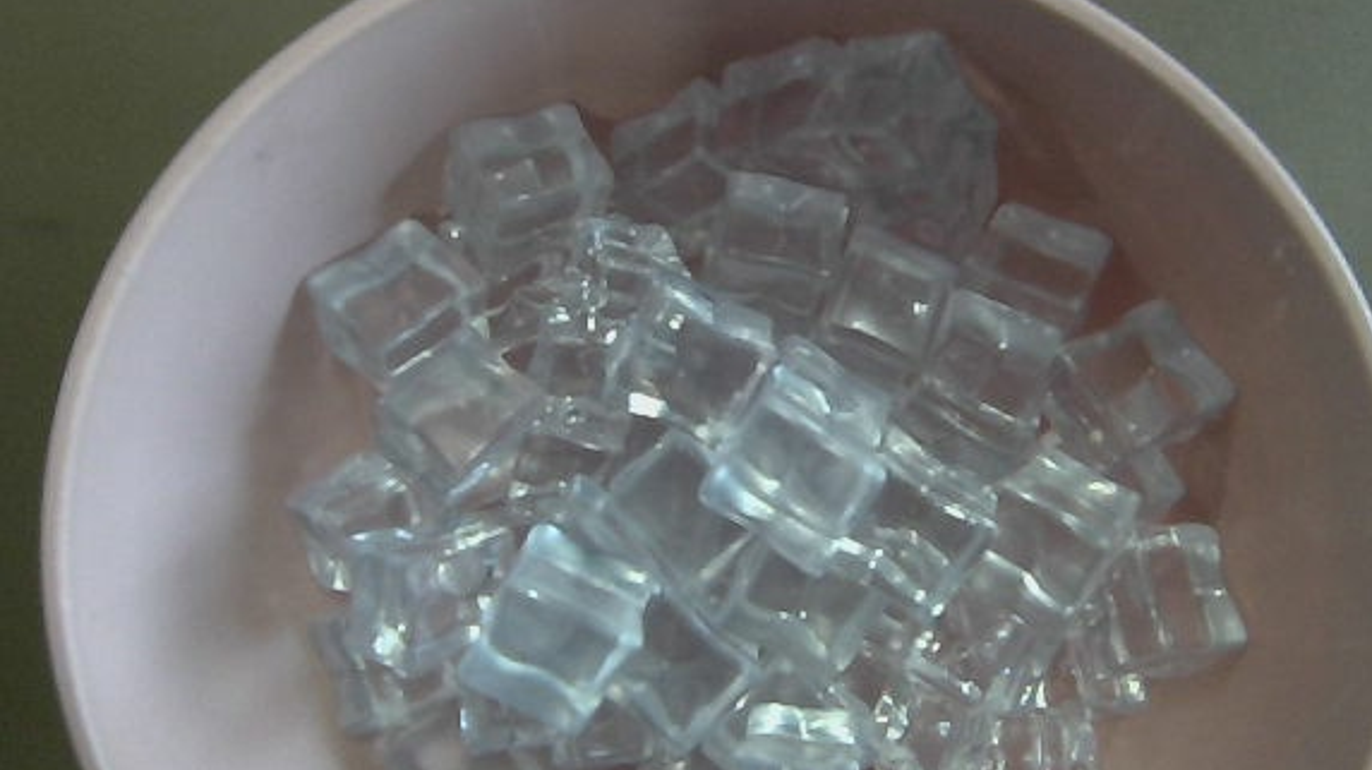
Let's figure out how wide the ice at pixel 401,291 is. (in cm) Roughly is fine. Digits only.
3

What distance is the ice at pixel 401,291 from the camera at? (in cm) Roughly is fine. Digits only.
20

